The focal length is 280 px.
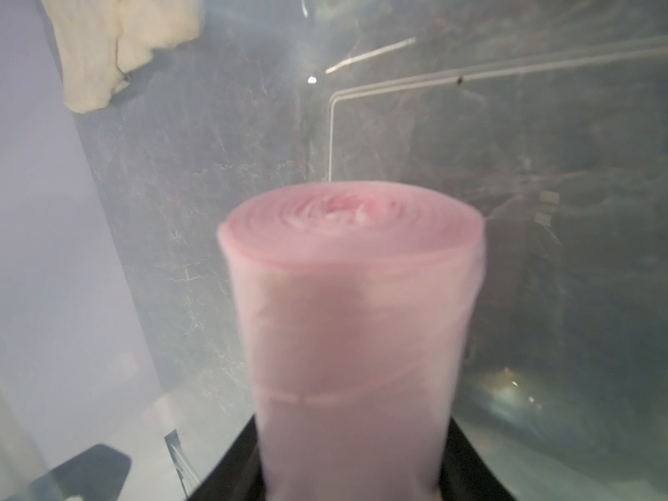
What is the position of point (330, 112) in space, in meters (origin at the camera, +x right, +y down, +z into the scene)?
(-0.001, -0.041, 0.088)

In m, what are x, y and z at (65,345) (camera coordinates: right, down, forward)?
(-0.348, 0.114, 0.385)

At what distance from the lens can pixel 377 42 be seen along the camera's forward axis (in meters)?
0.072

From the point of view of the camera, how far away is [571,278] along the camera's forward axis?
0.059m

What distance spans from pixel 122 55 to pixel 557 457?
0.245 meters

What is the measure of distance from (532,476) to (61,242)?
49.0 cm

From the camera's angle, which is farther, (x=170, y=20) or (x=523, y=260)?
(x=170, y=20)

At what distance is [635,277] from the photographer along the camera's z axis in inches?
2.06

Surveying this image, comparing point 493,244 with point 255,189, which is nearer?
point 493,244

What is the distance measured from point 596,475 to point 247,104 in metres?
0.152

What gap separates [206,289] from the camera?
7.52 inches

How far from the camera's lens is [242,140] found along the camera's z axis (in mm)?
120

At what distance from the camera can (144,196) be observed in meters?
0.215

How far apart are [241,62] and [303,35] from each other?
34 mm

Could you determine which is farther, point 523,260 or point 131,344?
point 131,344

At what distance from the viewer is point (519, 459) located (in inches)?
3.14

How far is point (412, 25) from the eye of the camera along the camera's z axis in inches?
2.57

